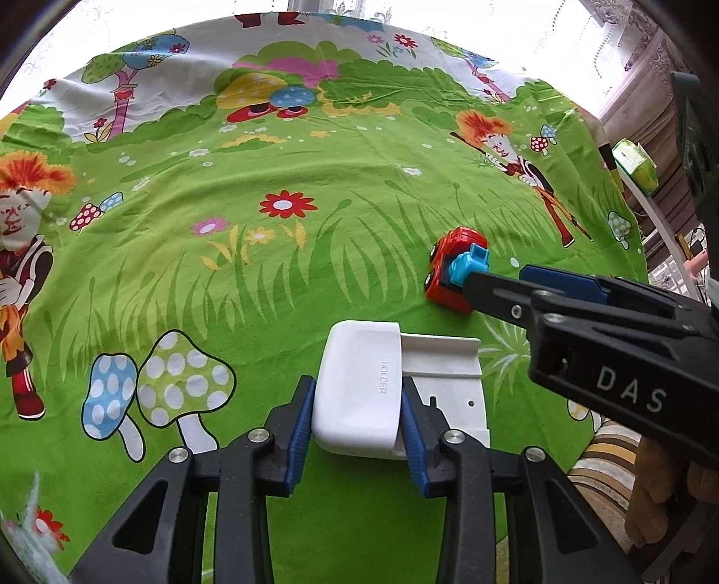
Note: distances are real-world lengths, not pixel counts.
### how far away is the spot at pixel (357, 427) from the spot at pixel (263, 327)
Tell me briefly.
They're about 0.078 metres apart.

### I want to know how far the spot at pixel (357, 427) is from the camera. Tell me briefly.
Its depth is about 0.096 metres.

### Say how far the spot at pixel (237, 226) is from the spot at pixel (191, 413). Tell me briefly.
Looks like 0.123 metres.

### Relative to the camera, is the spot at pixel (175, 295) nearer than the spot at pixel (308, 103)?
yes

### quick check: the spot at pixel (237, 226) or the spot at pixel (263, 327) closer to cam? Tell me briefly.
The spot at pixel (263, 327), I think.

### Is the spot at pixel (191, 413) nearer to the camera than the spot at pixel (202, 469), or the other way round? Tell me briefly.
The spot at pixel (202, 469), by the look of it.

